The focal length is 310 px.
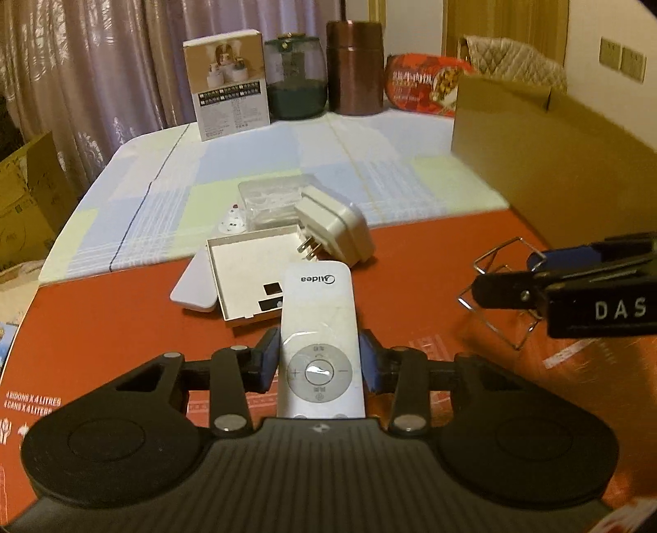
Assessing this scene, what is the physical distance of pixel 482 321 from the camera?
0.213 meters

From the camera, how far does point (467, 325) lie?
21.2cm

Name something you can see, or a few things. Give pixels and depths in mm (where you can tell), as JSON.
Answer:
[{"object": "rack", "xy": [466, 301]}, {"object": "white Midea remote", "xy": [318, 324], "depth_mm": 153}, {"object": "small white cone", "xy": [232, 219], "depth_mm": 296}, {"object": "white plug adapter", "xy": [335, 226], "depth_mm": 222}, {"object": "shallow white box", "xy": [242, 283], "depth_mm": 232}, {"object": "red board", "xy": [123, 328], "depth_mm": 220}]

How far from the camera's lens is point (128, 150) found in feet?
1.669

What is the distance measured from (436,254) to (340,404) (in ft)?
0.617

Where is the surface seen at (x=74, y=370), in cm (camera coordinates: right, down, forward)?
(-21.1, 9.3, 18.6)

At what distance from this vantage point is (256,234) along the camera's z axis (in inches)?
10.47

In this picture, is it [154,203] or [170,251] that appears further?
[154,203]

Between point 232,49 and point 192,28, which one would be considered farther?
point 192,28

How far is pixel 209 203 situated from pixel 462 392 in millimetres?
337

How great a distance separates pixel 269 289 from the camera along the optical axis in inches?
9.06

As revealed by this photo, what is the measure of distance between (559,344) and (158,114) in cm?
158.2

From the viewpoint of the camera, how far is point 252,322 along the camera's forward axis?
21.3 centimetres

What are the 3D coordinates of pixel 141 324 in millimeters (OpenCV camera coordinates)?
(-152, 53, 224)

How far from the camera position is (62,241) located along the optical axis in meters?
0.312

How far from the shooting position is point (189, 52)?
37.9cm

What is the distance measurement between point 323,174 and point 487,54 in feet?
1.853
